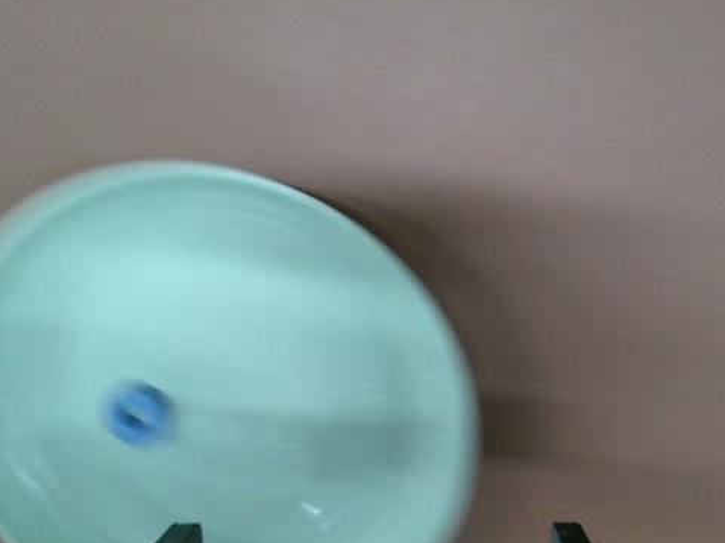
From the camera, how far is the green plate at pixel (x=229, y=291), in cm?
About 23.1 cm from the camera.

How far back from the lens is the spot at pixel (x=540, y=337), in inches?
Roughly 9.0 in from the viewpoint.

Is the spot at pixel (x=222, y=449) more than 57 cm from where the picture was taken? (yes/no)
No

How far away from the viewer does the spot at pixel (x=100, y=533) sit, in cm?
It's about 25.5 cm away.

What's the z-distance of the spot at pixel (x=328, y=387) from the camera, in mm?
Somewhere near 235 mm.

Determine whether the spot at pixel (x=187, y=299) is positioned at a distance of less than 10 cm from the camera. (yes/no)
No

